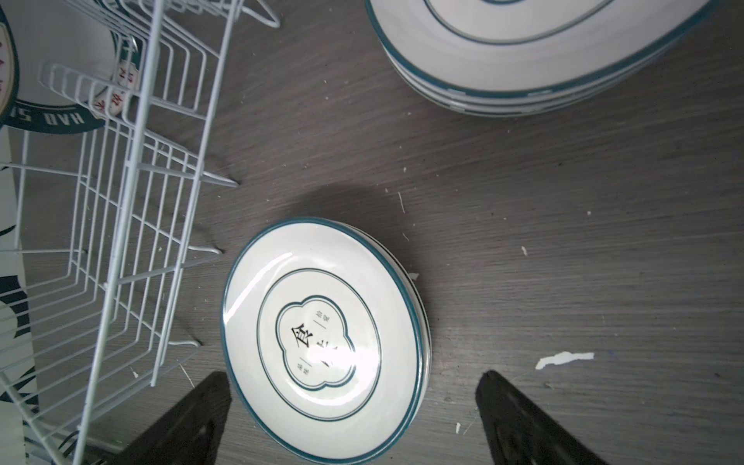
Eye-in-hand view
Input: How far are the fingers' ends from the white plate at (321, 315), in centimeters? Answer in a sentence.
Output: The gap from the gripper tips to the white plate at (321, 315) is around 11.7 cm.
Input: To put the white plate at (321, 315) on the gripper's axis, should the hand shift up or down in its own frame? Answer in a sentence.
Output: In the end effector's frame, pointing straight at the white plate at (321, 315) requires the gripper to move down.
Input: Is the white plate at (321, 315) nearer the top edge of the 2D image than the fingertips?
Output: Yes.
